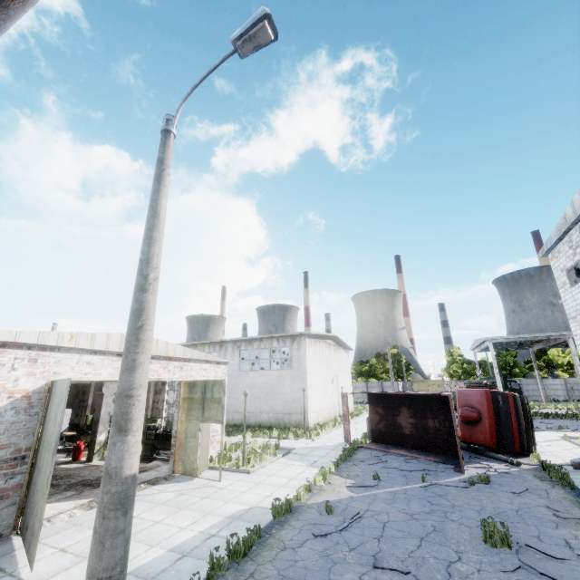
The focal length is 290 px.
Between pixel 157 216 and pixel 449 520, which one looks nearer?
pixel 157 216

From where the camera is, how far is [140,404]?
167 inches

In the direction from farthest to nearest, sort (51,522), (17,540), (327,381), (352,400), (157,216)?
(352,400) → (327,381) → (51,522) → (17,540) → (157,216)

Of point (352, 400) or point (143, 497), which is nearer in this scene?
point (143, 497)

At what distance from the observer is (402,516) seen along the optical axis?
27.7ft

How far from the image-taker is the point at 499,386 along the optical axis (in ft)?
103

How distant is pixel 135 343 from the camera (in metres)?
4.41

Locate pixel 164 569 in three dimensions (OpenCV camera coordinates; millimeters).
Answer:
(-2686, 5984, 6207)

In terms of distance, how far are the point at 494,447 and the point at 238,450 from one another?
13609 mm

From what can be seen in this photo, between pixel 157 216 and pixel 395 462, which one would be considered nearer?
pixel 157 216

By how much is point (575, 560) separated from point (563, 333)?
32348 millimetres

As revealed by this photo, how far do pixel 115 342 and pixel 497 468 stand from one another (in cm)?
1684

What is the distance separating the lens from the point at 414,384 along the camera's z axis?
58.1m

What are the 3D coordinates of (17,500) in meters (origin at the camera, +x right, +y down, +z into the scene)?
(-7.46, 5.78, 7.95)

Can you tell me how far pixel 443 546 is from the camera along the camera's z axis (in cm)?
689

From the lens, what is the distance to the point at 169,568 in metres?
6.23

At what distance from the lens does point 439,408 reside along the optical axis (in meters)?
15.3

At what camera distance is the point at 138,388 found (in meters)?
4.25

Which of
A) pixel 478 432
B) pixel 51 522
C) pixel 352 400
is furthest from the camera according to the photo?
pixel 352 400

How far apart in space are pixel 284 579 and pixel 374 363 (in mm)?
56164

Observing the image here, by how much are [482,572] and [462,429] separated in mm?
11478

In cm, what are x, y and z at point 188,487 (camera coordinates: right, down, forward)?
(-395, 763, 1123)

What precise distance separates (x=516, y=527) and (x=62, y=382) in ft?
41.4
